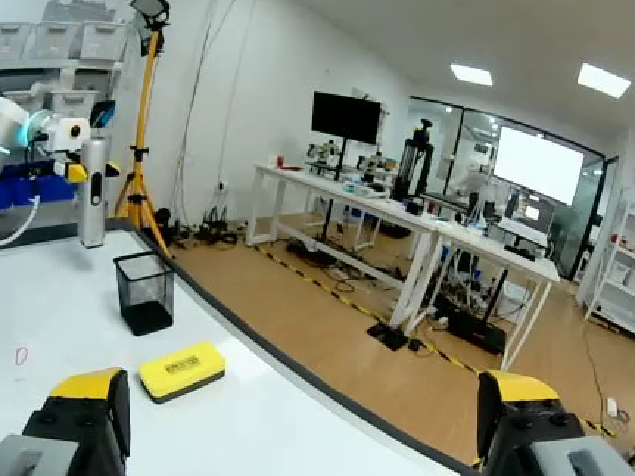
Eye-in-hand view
What's the distance from my viewpoint to the point at <436, 439>?
A) 64 centimetres
B) 113 centimetres
C) 36 centimetres
D) 20 centimetres

B)

The point at <450, 372> — depth?
A) 161 centimetres
B) 302 centimetres

A)

Which one is more in the foreground, the point at <105, 96> or the point at <301, 142>?
A) the point at <301, 142>
B) the point at <105, 96>

B)

Which one is more in the foreground, the point at <167, 286> or the point at <510, 180>?
A) the point at <167, 286>
B) the point at <510, 180>

A)

Depth to the point at <174, 84>, please.
A) 220 centimetres
B) 105 centimetres

A)

